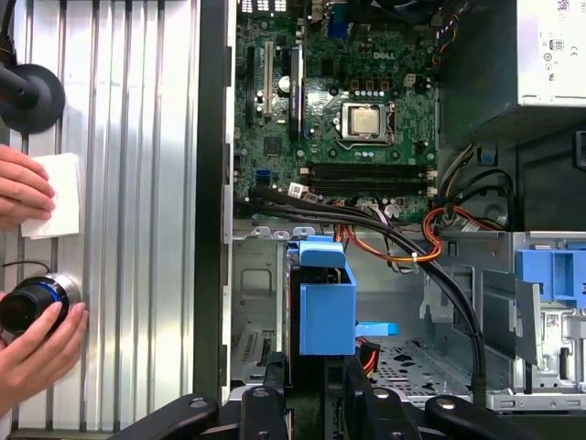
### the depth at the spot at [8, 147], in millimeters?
407 millimeters

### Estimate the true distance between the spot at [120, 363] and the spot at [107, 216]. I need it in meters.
0.178 meters

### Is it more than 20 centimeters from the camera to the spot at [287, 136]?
yes

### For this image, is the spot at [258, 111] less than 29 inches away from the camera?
yes

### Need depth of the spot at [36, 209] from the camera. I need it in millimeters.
416 millimeters

